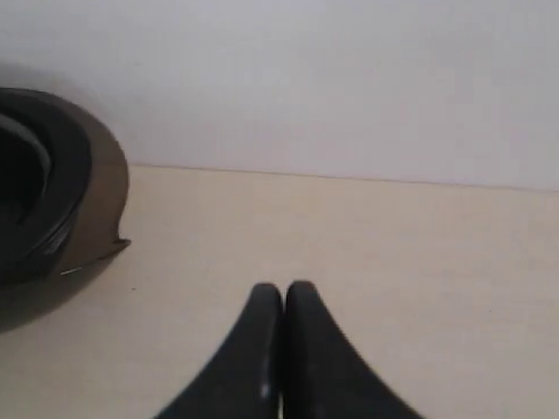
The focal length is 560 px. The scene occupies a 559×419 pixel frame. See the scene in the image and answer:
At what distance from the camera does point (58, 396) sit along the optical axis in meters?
0.433

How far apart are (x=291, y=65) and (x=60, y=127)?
199 mm

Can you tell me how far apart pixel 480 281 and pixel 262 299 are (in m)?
0.452

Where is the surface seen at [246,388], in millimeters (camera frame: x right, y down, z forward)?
(-4, 24, 79)

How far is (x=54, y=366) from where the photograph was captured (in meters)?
0.449

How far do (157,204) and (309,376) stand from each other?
19.83 inches

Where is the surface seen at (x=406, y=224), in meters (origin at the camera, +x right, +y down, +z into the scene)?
(0.126, 0.015, 0.561)

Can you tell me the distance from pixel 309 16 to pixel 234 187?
20.3 centimetres

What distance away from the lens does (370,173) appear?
59.1 cm

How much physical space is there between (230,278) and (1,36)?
0.290 meters

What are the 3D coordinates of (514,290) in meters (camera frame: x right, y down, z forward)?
(0.211, 0.072, 0.512)

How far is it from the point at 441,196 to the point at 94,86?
36.2 cm

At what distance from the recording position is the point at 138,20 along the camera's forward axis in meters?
0.468

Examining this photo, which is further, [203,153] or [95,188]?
[203,153]

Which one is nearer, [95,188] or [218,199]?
[95,188]

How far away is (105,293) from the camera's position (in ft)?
1.627

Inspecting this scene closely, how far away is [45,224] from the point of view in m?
0.381

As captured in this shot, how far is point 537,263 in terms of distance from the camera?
0.534 meters

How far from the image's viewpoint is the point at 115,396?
43.4 centimetres

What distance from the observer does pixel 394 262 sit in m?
0.529
